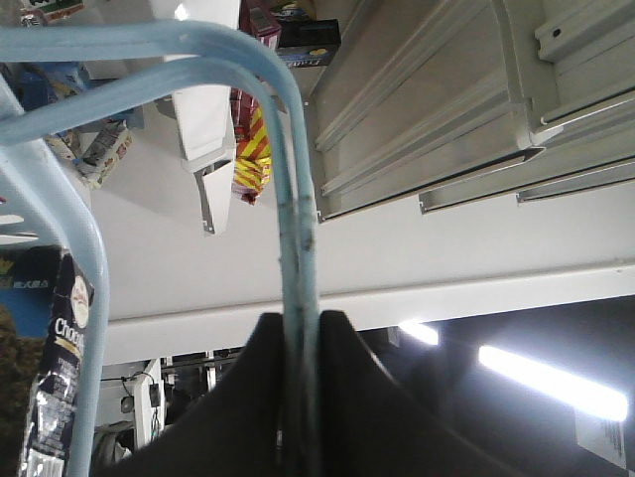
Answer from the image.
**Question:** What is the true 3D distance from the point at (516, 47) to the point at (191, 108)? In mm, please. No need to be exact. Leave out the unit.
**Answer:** 314

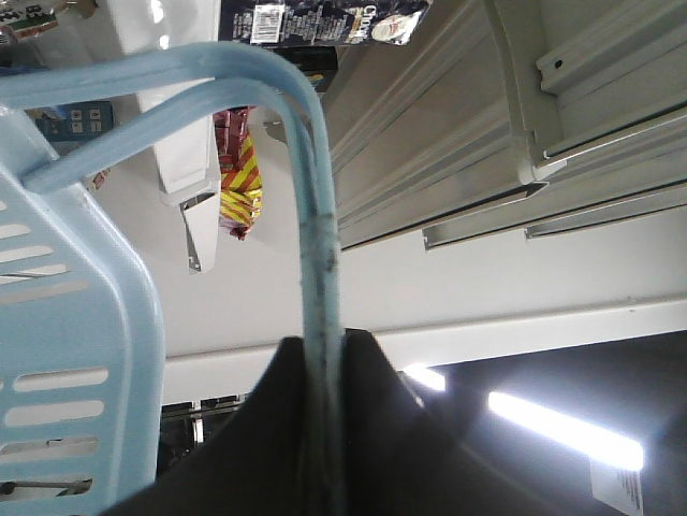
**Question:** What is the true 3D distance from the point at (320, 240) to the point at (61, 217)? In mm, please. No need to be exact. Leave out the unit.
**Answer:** 171

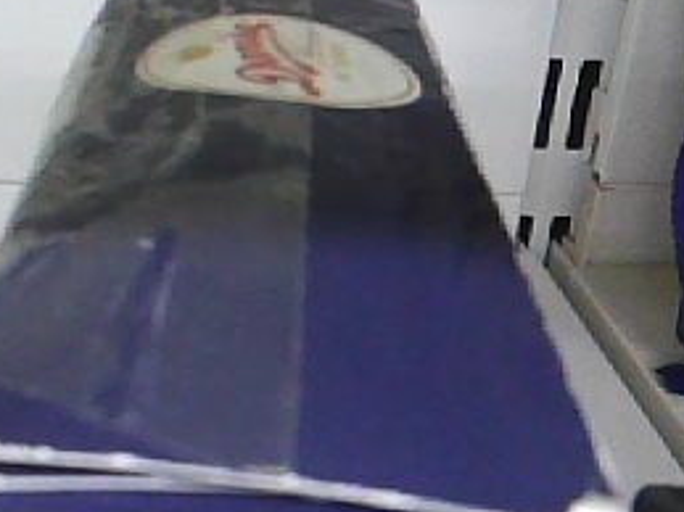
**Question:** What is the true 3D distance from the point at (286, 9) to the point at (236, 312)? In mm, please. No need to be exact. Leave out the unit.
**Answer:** 79

